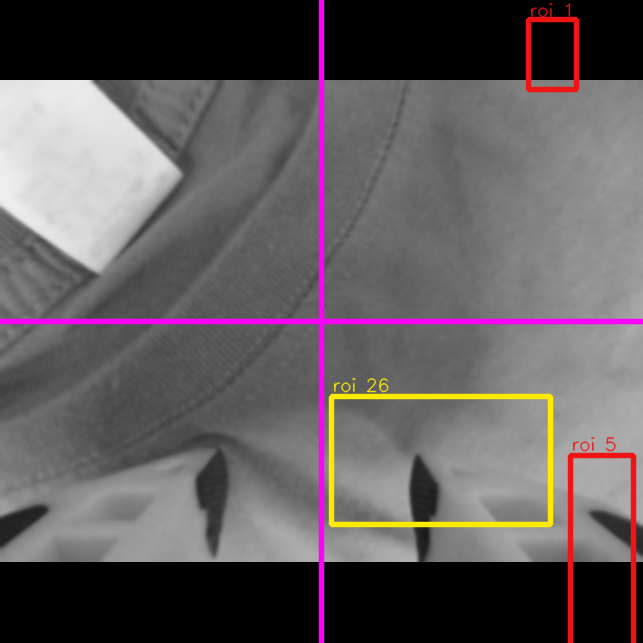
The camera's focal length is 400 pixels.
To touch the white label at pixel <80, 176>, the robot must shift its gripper 5 centimeters to the left, 6 centimeters up and 1 centimeter forward.
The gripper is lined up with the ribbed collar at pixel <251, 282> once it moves 1 centimeter to the left and 4 centimeters up.
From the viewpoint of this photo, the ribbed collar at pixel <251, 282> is 9 centimeters away.
